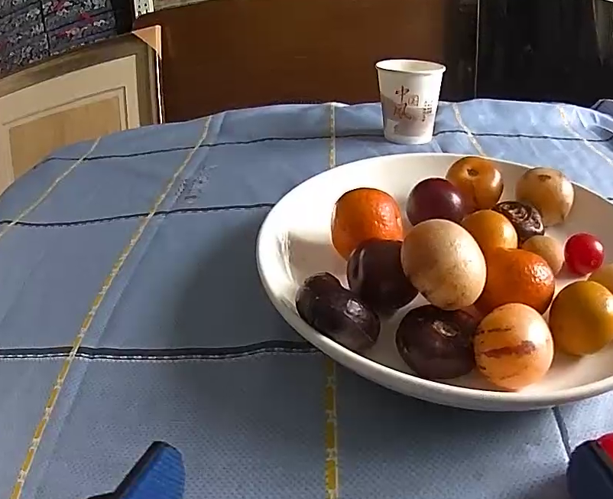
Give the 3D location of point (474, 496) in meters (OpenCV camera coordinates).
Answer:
(0.066, 0.099, 0.162)

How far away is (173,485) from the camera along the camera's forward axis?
0.335ft

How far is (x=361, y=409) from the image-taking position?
0.208 meters

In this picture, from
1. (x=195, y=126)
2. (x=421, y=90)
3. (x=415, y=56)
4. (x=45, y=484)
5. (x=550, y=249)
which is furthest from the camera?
(x=415, y=56)

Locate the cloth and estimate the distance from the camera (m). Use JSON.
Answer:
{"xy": [229, 272], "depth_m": 0.310}

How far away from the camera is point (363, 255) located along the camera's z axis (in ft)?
0.781

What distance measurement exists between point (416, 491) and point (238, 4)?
1.275 metres

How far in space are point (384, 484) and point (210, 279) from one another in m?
0.178

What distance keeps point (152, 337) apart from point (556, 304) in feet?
0.724

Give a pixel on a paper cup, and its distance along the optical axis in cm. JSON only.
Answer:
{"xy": [410, 99], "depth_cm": 46.0}

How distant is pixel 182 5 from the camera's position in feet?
3.885

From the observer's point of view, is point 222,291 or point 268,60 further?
point 268,60

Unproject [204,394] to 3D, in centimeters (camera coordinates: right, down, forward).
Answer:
(-5.2, 7.0, 22.4)

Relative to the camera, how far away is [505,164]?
353mm

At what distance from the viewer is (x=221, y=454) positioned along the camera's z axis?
0.194 metres

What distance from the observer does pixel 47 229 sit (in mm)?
394

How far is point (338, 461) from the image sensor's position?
7.29 inches

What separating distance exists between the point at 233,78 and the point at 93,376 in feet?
3.728

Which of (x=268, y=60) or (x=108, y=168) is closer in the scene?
(x=108, y=168)
